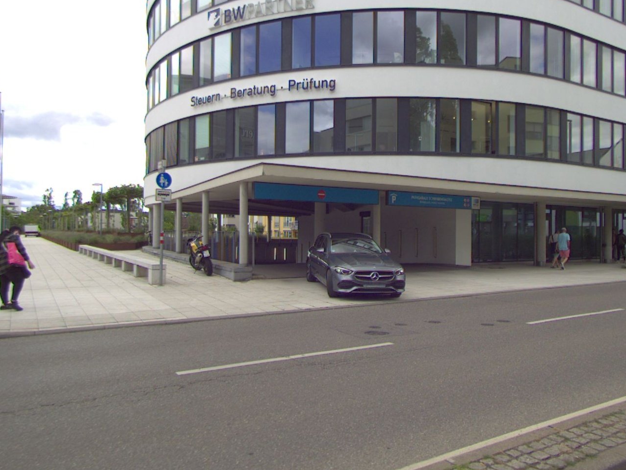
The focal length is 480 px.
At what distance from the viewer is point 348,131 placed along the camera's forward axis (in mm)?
25477

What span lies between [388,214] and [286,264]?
31.6ft

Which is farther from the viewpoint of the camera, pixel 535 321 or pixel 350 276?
pixel 350 276

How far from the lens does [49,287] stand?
34.2ft

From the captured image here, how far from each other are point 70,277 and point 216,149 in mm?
12420

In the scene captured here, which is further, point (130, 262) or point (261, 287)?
point (130, 262)

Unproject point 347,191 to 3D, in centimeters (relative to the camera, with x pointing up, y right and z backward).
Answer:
(143, 115, -1638)

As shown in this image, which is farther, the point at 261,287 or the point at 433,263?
the point at 433,263

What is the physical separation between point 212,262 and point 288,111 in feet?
30.8

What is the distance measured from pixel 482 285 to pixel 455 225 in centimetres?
795

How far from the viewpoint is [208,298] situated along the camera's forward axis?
978cm

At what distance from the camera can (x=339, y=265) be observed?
1139 centimetres

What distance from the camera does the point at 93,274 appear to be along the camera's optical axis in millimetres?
12643

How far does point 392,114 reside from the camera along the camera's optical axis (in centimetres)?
2522

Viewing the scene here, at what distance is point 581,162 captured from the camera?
2338 cm

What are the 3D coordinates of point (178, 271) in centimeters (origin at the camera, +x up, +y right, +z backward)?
(-100, -389, -1391)

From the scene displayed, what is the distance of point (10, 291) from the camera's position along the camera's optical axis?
895 cm

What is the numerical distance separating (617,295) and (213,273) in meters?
10.2

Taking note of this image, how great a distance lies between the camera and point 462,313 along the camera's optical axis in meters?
8.81

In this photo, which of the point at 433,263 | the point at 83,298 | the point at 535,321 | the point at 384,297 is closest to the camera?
the point at 535,321

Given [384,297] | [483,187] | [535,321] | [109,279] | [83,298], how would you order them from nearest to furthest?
[535,321], [83,298], [384,297], [109,279], [483,187]

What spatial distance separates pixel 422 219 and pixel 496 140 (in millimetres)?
6503

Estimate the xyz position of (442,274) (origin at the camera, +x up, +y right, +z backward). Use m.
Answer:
(-1.20, 4.09, -15.49)
